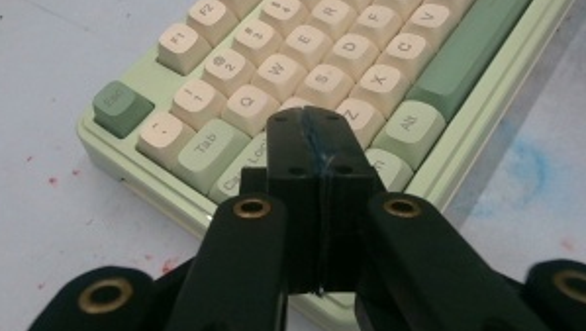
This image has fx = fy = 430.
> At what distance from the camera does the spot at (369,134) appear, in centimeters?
Around 15.0 cm.
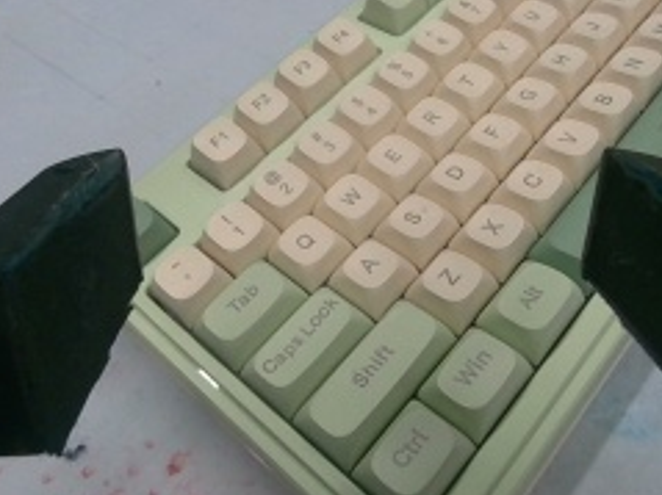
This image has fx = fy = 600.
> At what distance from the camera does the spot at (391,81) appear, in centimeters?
Around 19.0 cm.
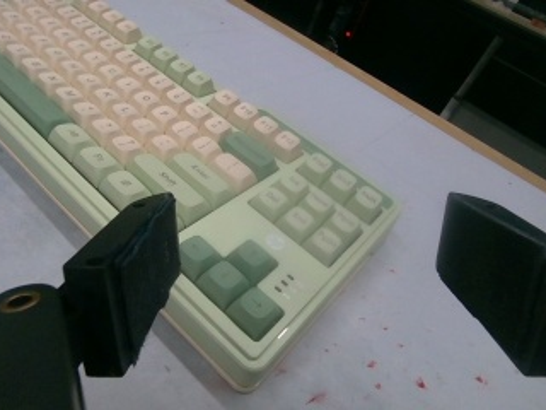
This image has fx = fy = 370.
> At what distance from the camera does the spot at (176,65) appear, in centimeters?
Around 27.5 cm.
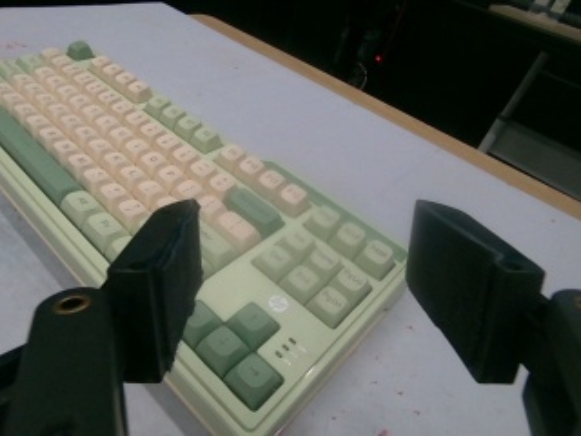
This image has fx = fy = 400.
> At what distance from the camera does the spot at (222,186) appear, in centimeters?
Around 25.0 cm.
